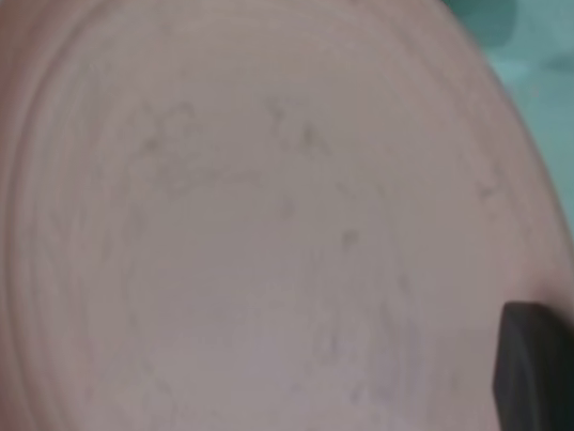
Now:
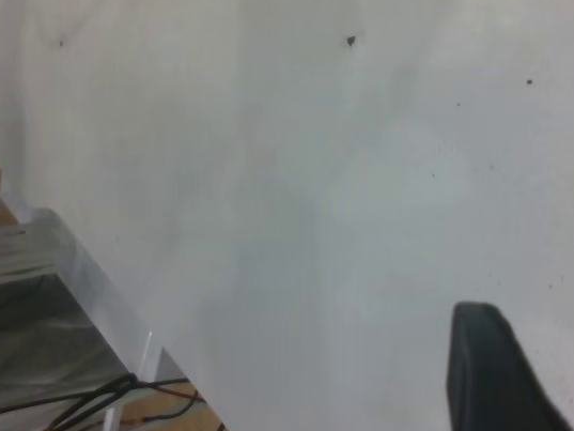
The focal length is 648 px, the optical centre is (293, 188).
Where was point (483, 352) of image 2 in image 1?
on the gripper
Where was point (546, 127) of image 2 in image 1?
out of view
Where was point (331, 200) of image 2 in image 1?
out of view
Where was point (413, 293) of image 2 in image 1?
out of view
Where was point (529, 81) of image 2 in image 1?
out of view
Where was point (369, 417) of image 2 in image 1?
out of view
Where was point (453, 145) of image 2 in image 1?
out of view
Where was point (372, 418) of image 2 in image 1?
out of view
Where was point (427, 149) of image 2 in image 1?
out of view
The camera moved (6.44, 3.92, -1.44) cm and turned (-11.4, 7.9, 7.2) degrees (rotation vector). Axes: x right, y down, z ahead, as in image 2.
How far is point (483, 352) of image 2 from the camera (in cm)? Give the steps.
Match in image 1: it moves with the camera, so can't triangulate
Estimated depth ~ 10.2 cm
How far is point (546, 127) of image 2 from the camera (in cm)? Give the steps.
Match in image 1: out of view, so can't triangulate
Estimated depth ~ 22.0 cm
